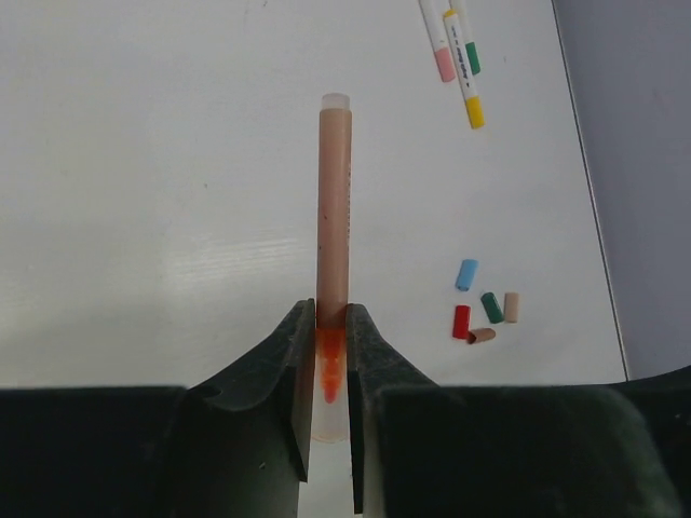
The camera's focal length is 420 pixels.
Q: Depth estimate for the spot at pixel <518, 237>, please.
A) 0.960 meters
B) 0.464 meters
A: B) 0.464 meters
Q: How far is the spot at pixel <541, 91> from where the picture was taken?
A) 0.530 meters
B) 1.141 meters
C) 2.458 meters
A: A) 0.530 meters
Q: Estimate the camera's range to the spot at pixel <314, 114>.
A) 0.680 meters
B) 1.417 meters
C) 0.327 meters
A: C) 0.327 meters
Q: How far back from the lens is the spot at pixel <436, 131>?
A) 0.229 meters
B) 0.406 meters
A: B) 0.406 meters
